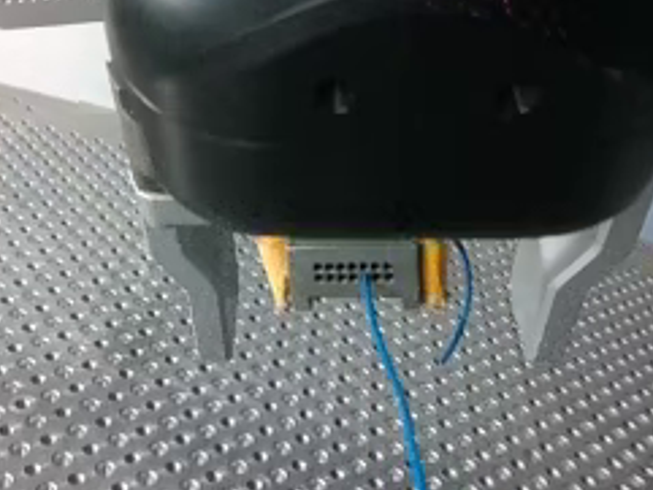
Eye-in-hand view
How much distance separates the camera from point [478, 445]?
Around 0.459 meters
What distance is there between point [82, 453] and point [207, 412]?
Around 0.070 meters
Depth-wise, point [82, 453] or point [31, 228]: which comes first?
Point [82, 453]
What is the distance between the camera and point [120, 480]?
Around 0.377 meters
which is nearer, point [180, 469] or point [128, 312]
Point [180, 469]
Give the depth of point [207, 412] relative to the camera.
Around 0.431 meters
